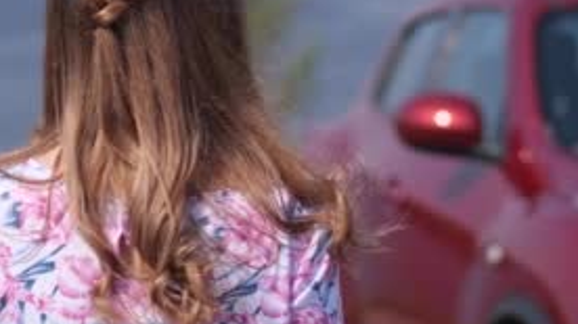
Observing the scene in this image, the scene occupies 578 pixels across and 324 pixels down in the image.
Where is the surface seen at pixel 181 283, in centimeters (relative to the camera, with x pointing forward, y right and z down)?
(194, -11, 12)

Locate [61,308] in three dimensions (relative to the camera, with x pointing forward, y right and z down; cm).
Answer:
(197, -23, 15)

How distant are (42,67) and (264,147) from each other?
0.25 m

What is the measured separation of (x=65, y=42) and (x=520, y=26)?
3.71m

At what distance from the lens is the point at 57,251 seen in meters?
1.98

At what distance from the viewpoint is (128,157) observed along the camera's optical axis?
2.00 m

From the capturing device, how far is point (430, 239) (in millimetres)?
5695

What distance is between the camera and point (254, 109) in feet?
6.78

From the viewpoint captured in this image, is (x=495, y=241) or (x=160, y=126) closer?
(x=160, y=126)

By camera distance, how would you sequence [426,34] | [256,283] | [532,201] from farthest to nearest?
1. [426,34]
2. [532,201]
3. [256,283]

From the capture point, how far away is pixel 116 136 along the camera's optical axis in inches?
79.2

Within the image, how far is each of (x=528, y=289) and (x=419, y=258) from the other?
35.3 inches

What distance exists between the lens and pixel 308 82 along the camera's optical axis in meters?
38.6

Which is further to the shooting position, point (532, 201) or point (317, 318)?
point (532, 201)

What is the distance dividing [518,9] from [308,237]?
378cm

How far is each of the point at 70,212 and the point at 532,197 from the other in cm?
328

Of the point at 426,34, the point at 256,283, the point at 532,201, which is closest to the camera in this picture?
the point at 256,283

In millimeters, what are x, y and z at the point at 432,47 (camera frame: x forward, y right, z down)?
(6438, 464, -373)

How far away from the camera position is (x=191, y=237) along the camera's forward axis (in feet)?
6.44

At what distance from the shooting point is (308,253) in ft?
6.61

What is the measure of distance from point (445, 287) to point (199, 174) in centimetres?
358

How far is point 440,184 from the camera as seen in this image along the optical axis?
18.7 ft
